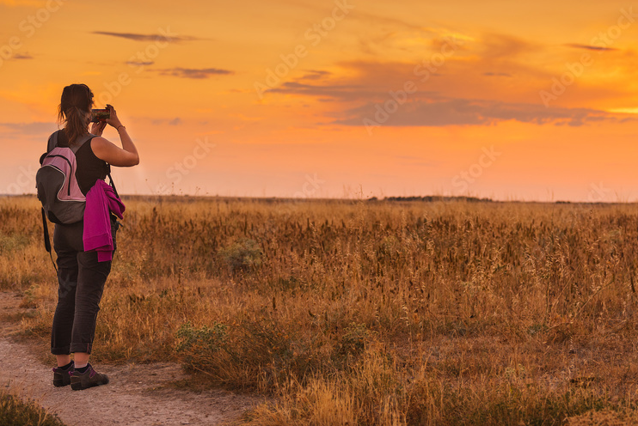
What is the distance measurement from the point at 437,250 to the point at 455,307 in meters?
2.62

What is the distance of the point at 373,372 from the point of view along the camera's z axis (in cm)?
580

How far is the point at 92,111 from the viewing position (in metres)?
6.47

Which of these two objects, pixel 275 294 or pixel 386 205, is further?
pixel 386 205

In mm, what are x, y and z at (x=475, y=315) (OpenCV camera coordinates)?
(1777, 1171, 7782)

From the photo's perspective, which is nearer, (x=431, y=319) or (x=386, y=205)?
(x=431, y=319)

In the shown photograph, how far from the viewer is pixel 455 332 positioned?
769 centimetres

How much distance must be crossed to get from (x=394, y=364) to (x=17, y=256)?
437 inches

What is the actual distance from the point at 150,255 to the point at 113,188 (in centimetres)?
727

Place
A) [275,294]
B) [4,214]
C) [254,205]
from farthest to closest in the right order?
[254,205]
[4,214]
[275,294]

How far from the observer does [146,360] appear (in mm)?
7875

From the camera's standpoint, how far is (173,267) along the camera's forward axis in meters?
12.7

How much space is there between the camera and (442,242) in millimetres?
12313

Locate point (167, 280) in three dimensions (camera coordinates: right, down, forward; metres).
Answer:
(-2.54, 1.14, 11.73)

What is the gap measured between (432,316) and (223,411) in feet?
9.45

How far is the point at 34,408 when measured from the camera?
17.0 ft

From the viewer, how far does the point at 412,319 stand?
7.83 metres

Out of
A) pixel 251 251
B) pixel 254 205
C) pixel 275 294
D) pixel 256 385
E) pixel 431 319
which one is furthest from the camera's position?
pixel 254 205

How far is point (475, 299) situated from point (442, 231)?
474 cm

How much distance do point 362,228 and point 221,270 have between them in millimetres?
3218

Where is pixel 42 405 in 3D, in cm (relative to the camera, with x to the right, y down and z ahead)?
(-246, 172, 628)

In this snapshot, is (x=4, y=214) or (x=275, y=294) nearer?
(x=275, y=294)

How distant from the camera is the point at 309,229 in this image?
13.2 m
